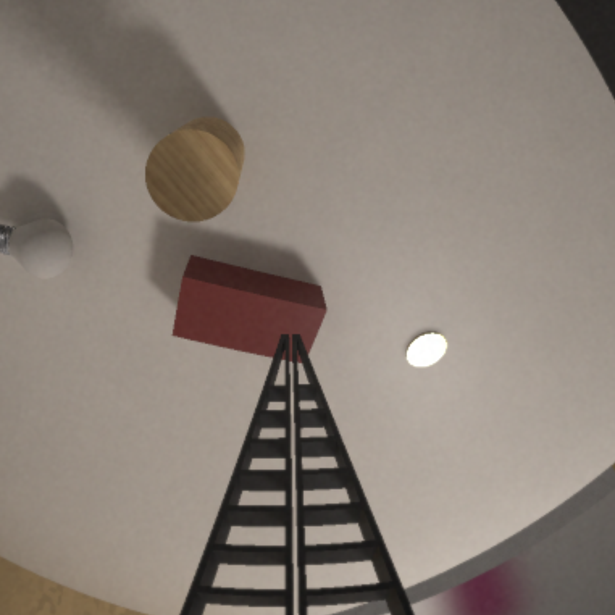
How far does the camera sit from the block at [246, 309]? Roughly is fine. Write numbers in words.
Seventeen centimetres
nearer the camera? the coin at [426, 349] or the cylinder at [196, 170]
The cylinder
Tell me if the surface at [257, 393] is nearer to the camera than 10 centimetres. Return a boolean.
False
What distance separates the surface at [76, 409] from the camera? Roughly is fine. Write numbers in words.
Twenty-three centimetres
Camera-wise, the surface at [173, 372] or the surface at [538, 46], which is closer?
The surface at [538, 46]
